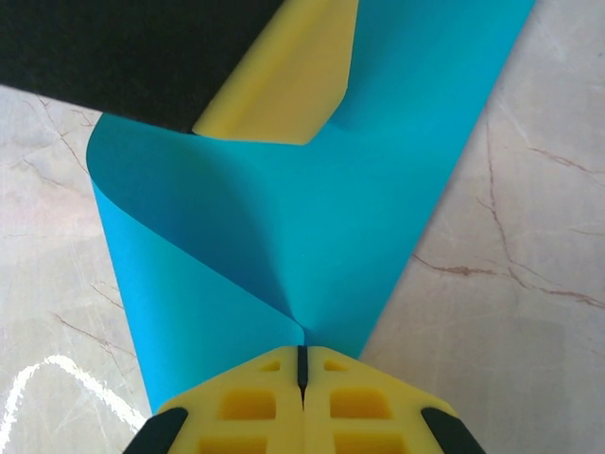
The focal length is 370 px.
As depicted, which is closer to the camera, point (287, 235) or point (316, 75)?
point (316, 75)

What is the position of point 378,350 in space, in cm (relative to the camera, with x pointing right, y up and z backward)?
(2.0, -3.1, -9.3)

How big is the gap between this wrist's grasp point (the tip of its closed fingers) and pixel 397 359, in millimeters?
23

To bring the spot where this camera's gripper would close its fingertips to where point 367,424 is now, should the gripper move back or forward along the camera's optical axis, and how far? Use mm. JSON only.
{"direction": "back", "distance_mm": 35}

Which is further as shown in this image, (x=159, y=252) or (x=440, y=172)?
(x=159, y=252)

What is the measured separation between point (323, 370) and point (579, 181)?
0.220ft

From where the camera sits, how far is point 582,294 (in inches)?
3.06

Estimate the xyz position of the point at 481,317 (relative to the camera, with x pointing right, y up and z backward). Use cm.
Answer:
(4.2, -2.0, -8.5)

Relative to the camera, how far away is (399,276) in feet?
0.298

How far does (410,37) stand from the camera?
8.7cm

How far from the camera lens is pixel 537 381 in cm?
8.1

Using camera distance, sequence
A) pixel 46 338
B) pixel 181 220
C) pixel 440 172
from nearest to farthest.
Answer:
pixel 440 172 → pixel 181 220 → pixel 46 338

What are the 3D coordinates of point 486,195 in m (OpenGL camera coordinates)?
(0.043, 0.008, -0.084)

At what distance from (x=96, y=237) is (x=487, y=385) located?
0.125 meters

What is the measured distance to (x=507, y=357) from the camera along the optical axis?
0.083 metres

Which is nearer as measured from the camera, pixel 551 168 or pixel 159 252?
pixel 551 168

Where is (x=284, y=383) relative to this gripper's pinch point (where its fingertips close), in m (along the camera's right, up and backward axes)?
(-0.004, 0.005, 0.022)

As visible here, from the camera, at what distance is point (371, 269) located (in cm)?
9.2

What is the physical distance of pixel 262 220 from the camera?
101mm

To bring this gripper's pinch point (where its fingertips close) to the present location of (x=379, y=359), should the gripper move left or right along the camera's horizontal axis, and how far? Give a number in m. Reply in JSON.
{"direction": "right", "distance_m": 0.019}

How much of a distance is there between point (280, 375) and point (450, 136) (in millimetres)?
65

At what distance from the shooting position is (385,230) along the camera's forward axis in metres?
0.091

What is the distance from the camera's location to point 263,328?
10.0 centimetres

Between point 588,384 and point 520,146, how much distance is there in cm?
5.3

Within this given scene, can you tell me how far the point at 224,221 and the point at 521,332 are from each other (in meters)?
0.078

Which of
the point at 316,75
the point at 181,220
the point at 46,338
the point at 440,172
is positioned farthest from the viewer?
the point at 46,338
